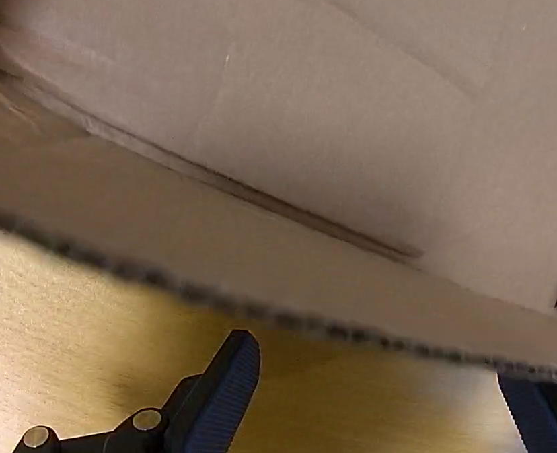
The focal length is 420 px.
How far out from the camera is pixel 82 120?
0.378 feet

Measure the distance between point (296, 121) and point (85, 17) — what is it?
0.266ft

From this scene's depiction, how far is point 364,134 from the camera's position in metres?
0.142

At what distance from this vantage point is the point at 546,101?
165mm

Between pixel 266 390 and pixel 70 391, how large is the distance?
7.2cm

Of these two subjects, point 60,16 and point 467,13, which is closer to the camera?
point 60,16

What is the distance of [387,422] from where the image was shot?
0.158 meters

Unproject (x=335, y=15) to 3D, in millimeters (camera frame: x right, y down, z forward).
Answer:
(17, -76, 134)

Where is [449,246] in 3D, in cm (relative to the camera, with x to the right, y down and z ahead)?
(6.9, 0.8, 15.6)

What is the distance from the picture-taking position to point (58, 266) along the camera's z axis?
4.76 inches

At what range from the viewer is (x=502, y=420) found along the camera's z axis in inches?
7.05

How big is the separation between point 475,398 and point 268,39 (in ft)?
0.594

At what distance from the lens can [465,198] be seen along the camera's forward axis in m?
0.156

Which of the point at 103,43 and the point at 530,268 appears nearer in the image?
the point at 103,43

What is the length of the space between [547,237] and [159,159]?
17.8 centimetres

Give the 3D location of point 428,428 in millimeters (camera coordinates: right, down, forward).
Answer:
(64, 94, 165)

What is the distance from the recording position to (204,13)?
0.122 m

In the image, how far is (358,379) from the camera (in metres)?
0.153

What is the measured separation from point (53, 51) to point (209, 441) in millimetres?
118

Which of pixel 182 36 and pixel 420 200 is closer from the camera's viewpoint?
pixel 182 36

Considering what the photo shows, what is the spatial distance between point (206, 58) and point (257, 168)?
0.040m
